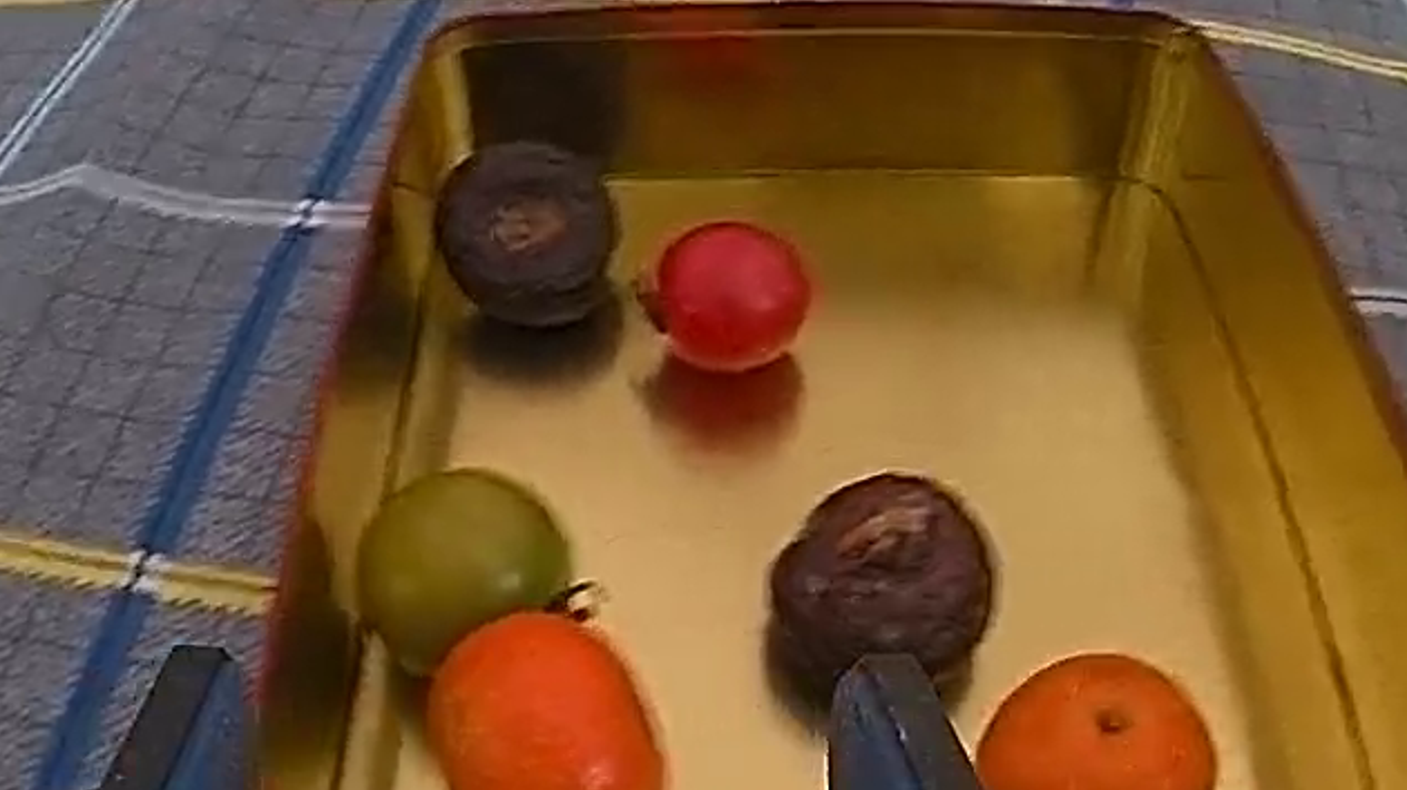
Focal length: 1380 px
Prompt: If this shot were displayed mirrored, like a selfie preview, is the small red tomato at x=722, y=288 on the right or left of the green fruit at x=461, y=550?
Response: Left

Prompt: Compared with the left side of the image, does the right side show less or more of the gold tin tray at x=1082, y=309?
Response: More

